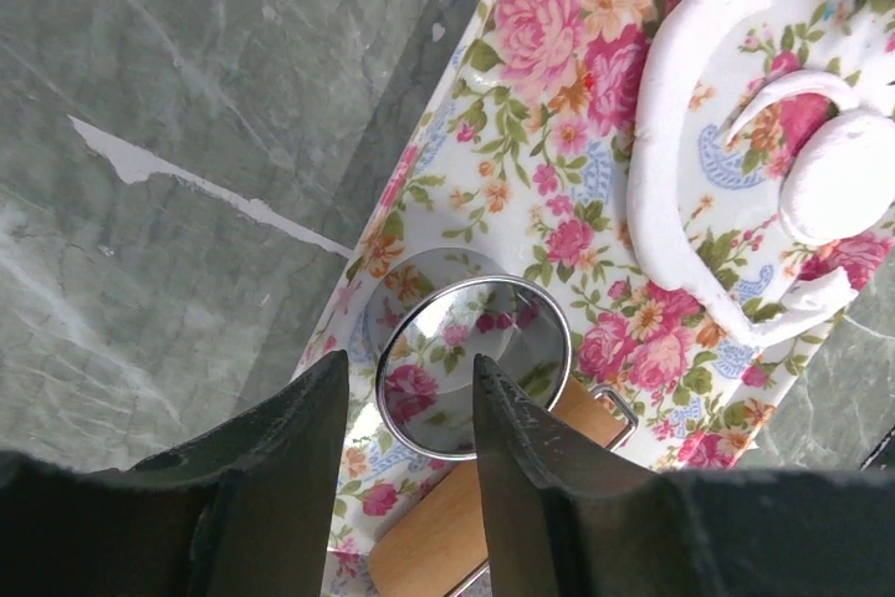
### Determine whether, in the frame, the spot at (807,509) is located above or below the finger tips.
In the frame, the spot at (807,509) is below the finger tips.

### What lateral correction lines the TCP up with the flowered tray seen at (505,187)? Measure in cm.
2.9 cm to the right, more or less.

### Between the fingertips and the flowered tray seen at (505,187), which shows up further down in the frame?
The fingertips are further down in the frame.

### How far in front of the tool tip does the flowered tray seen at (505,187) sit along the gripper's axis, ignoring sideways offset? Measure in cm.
Roughly 5.9 cm ahead of the tips.

